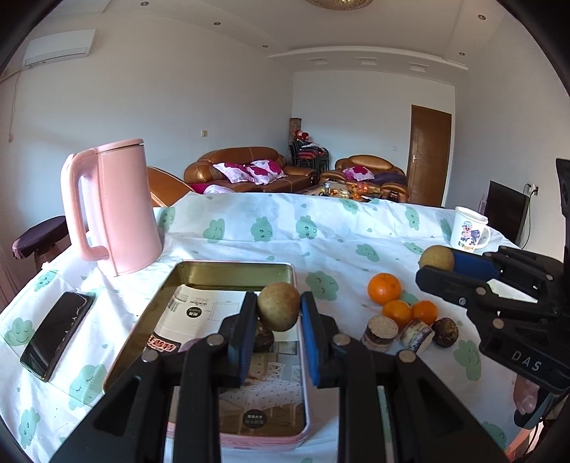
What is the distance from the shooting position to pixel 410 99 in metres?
3.018

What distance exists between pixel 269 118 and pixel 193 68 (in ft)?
6.201

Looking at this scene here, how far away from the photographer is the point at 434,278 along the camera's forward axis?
0.362ft

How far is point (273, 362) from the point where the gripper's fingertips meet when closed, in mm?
95

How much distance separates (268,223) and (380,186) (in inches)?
128.77

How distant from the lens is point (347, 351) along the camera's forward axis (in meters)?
0.070

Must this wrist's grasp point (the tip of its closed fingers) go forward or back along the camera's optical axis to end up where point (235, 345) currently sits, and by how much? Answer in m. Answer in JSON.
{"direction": "back", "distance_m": 0.056}

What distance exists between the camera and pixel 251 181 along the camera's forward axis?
2543mm

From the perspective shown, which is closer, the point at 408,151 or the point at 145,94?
the point at 145,94

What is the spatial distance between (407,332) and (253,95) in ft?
13.124

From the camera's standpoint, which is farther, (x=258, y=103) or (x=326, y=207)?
(x=258, y=103)

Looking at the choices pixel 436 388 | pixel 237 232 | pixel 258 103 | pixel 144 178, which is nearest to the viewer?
pixel 436 388

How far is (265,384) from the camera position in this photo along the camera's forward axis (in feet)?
0.535

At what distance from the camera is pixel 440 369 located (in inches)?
6.05

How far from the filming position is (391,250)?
1.309 feet

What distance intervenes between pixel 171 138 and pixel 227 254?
2.548m

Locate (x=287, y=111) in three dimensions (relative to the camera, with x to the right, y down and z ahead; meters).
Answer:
(0.187, -2.848, 4.080)

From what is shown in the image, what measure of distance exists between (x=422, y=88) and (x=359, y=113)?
154.6cm

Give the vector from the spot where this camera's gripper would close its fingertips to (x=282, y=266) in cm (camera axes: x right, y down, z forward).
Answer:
(0.4, -0.8, 13.2)

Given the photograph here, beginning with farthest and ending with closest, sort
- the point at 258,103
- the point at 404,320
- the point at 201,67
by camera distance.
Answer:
the point at 258,103
the point at 201,67
the point at 404,320

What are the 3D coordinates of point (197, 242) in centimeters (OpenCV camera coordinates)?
(-15.4, -0.3, 39.2)

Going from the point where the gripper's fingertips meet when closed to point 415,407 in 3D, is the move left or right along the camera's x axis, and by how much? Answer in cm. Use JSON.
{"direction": "right", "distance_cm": 4.0}

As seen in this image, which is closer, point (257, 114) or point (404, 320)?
point (404, 320)

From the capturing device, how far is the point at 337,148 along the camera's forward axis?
411.7cm

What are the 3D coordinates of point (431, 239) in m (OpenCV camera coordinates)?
(0.388, -0.012, 0.455)

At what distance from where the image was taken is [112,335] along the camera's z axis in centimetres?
18.0

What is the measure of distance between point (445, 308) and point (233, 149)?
3.190m
